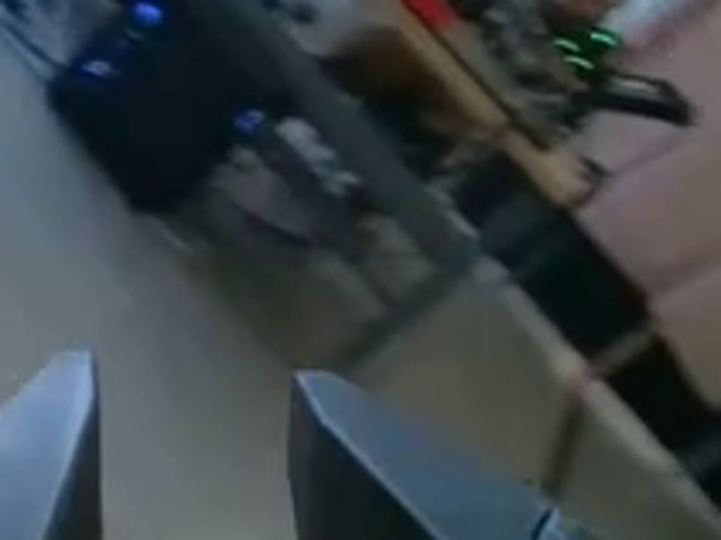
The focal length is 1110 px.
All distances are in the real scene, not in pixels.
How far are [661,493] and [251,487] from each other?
8.906 ft

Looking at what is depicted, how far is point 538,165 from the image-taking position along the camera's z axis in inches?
115.75

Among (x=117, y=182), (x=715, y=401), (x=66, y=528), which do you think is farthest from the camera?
(x=715, y=401)

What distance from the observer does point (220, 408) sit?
8.631 ft

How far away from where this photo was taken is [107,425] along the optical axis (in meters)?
2.239

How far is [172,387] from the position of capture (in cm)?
252.2

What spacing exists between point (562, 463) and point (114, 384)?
2.223m

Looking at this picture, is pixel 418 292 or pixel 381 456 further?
pixel 418 292

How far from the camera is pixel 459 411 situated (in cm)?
373.1

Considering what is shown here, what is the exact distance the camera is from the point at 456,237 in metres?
3.069

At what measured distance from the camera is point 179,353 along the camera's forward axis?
8.709ft

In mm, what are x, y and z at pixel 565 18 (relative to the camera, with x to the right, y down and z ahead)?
(601, -767, 3538)

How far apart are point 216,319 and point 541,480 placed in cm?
144.3

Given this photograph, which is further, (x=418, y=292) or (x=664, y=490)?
(x=664, y=490)

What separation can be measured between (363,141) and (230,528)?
1.163 metres

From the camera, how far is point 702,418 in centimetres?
505.7

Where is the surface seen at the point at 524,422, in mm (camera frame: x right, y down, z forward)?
(548, 531, 4142)

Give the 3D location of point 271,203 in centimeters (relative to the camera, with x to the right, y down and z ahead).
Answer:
(-29.3, -21.4, 356.9)

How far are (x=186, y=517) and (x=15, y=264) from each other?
2.154 feet

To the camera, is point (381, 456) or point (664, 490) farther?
point (664, 490)

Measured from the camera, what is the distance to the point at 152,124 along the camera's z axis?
2.947 m

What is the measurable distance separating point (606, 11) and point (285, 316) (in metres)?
1.498

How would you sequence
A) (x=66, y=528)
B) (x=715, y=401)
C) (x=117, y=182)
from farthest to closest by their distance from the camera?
(x=715, y=401) > (x=117, y=182) > (x=66, y=528)
